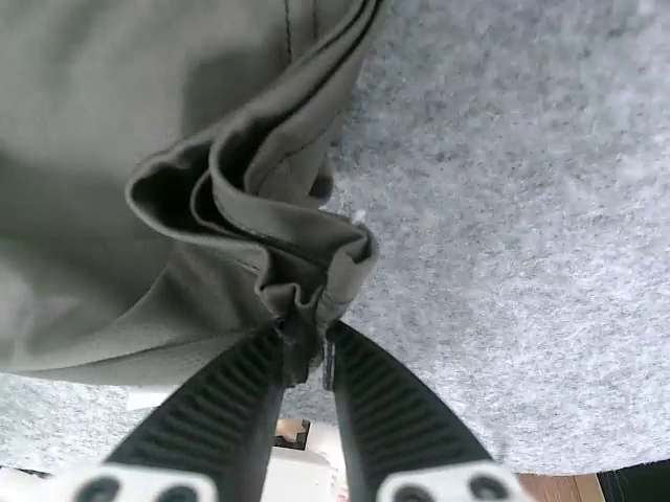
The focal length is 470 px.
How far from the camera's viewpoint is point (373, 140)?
151mm

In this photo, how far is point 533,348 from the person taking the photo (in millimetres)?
205

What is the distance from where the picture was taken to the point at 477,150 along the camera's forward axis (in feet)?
0.49

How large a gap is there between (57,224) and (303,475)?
6.15 inches

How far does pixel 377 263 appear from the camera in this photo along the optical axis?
0.18m

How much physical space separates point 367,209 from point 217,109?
0.06 m

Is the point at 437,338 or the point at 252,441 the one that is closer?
the point at 252,441

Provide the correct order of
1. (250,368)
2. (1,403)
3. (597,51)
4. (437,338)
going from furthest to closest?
(1,403), (437,338), (597,51), (250,368)

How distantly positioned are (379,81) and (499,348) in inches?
5.04

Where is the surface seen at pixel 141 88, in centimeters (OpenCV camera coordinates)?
(-5.9, -4.8, 13.8)

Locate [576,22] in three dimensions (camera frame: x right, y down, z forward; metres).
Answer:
(0.061, -0.061, 0.125)

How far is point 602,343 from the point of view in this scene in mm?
201

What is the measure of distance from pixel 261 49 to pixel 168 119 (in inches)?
1.46

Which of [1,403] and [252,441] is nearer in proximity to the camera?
[252,441]

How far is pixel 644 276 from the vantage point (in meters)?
0.18

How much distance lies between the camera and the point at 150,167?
14.3 centimetres

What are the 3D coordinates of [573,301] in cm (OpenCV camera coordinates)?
(9.0, 2.0, 18.8)

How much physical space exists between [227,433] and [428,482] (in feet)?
0.12

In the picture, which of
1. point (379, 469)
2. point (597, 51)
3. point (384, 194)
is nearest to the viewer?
point (379, 469)

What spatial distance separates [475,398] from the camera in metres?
0.23

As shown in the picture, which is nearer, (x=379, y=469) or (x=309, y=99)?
(x=379, y=469)

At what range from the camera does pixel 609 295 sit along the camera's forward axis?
0.18m

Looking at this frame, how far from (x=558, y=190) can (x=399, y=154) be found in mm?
55
